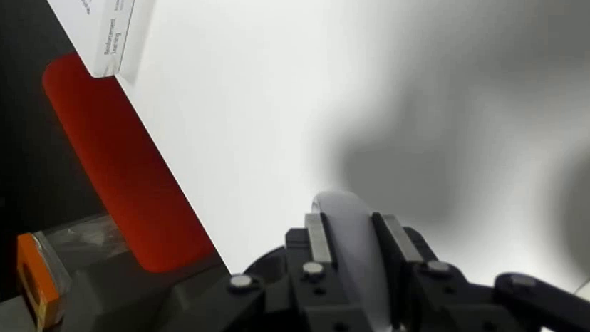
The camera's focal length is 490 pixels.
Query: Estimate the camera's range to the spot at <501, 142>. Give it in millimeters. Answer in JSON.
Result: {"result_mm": 307}
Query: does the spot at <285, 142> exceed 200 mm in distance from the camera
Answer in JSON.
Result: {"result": true}
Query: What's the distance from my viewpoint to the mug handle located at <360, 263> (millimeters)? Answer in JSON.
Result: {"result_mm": 153}
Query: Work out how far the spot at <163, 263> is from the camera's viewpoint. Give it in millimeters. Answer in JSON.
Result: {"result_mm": 707}
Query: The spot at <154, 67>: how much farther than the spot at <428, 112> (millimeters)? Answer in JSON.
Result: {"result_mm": 256}
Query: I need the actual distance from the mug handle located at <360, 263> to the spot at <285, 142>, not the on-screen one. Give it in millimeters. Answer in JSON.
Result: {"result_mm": 302}
